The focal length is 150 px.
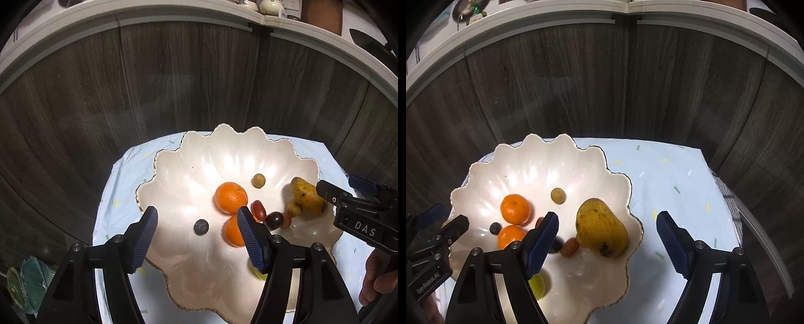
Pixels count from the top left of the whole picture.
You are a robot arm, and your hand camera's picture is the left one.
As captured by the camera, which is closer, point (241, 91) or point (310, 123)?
point (310, 123)

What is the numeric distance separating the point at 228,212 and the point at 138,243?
14.2 centimetres

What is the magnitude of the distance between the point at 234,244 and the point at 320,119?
44.4cm

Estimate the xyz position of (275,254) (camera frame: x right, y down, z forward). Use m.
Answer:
(0.041, 0.044, 0.063)

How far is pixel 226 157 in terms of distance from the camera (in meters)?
0.26

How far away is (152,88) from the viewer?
0.979ft

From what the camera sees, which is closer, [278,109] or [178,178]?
[178,178]

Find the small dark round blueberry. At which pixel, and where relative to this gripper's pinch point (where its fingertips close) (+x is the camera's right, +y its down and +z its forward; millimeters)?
(200,227), offset (6, 41, 61)

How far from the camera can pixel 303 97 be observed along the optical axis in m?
0.35

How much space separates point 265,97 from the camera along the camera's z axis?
47.0 centimetres

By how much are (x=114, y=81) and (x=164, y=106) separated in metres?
0.14

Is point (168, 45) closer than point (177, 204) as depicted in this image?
No

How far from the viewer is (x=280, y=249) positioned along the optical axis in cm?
6.4

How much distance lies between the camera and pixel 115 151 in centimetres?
33.8

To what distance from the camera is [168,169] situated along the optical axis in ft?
0.68

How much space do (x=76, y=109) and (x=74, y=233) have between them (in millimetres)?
438

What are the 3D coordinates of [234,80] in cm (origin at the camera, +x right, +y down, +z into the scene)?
(12.3, -28.8, 42.5)

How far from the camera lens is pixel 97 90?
8.74 inches
